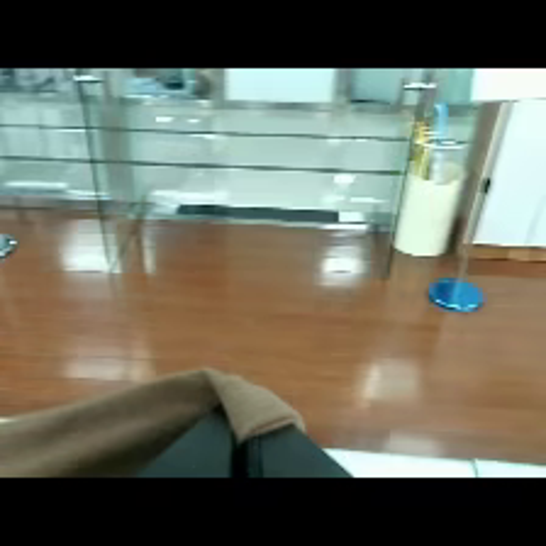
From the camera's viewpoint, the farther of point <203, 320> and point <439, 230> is point <439, 230>.
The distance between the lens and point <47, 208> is 5.1 ft.
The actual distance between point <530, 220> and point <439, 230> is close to 0.7 ft.
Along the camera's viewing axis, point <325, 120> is 4.4 ft out.
